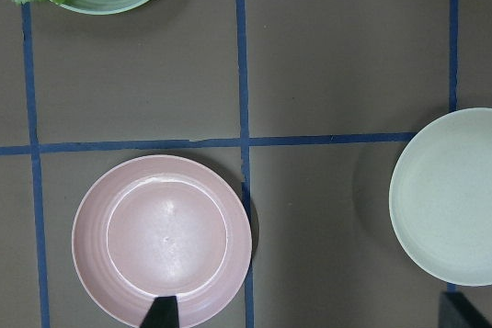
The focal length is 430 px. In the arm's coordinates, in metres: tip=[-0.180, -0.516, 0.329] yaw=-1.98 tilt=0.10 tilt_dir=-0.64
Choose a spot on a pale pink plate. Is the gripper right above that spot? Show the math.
Pale pink plate: at (162, 240)
Where the gripper would land: (280, 193)
Gap right in the image ≈ -0.141 m
Gap up in the image ≈ -0.052 m
Image right, in the arm's axes = (cos(yaw), sin(yaw)) = (cos(-1.98), sin(-1.98)) = (-0.398, -0.917)
Image up, in the arm's axes = (-sin(yaw), cos(yaw)) = (0.917, -0.398)
Move = gap right × image right + gap up × image up = -0.141 × (-0.398, -0.917) + (-0.052) × (0.917, -0.398) = (0.008, 0.150) m
New position = tip + move = (-0.180, -0.516) + (0.008, 0.150) = (-0.172, -0.366) m
Distance to move = √(0.008² + 0.150²) = 0.150 m
Lined up (within 0.02 m)? 0.150 ≥ 0.02, so no
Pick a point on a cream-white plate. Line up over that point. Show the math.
Cream-white plate: at (477, 195)
Where the gripper would land: (280, 193)
Gap right in the image ≈ 0.232 m
Gap up in the image ≈ -0.007 m
Image right, in the arm's axes = (cos(yaw), sin(yaw)) = (cos(-1.98), sin(-1.98)) = (-0.398, -0.917)
Image up, in the arm's axes = (-sin(yaw), cos(yaw)) = (0.917, -0.398)
Move = gap right × image right + gap up × image up = 0.232 × (-0.398, -0.917) + (-0.007) × (0.917, -0.398) = (-0.099, -0.210) m
New position = tip + move = (-0.180, -0.516) + (-0.099, -0.210) = (-0.279, -0.726) m
Distance to move = √((-0.099)² + (-0.210)²) = 0.232 m
Lined up already (within 0.02 m)? 0.232 ≥ 0.02, so no
